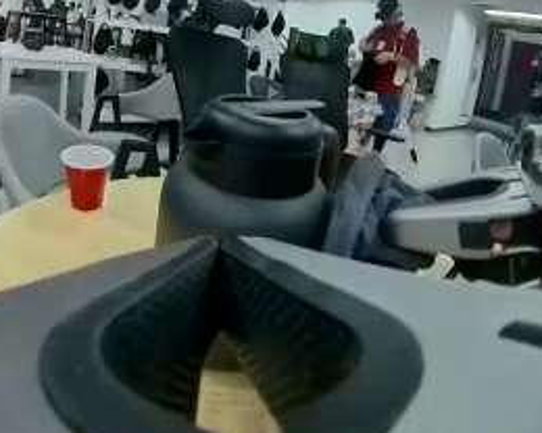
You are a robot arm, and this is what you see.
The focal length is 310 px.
Given the kettle seen at x=255, y=175 and pixel x=44, y=117, return the one closer to the camera. (Use "can't see it" if it's out of view.)

The kettle seen at x=255, y=175.

Please verify whether the lens is less than 50 cm from pixel x=101, y=257. True or false?

True.

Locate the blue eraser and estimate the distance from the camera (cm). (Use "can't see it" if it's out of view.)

can't see it

